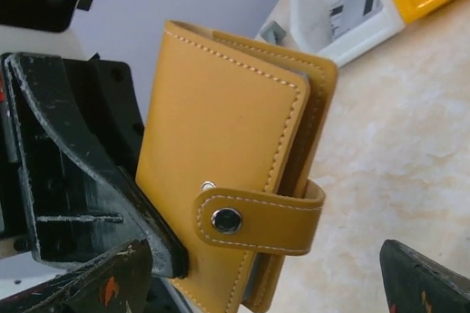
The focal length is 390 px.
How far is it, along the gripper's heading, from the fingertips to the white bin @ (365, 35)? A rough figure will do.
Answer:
35 centimeters
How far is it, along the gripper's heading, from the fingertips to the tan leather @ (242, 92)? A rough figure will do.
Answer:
3 centimeters
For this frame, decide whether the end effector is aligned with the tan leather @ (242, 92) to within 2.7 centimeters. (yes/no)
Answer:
No
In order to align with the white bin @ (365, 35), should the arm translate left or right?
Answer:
Right
